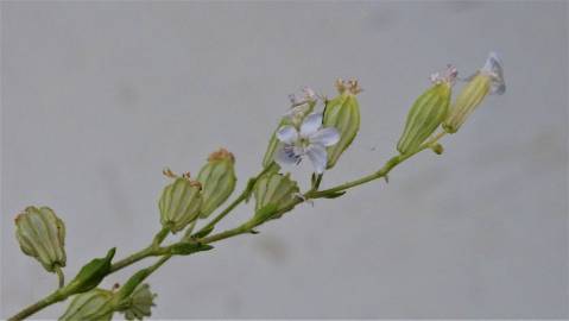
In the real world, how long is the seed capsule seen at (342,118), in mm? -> 10 millimeters
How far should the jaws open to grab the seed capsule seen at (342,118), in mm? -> 4 millimeters
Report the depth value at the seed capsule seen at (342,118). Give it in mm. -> 138 millimeters
